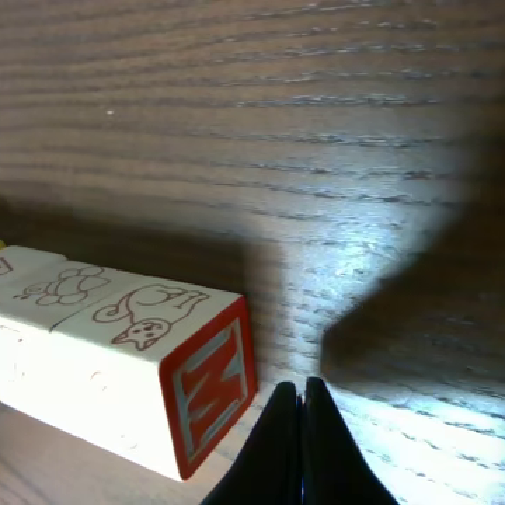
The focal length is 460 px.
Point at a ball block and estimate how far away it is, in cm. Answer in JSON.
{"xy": [150, 352], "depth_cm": 8.6}
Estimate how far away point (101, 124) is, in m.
0.11
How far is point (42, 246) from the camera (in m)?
0.13
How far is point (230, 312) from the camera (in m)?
0.10
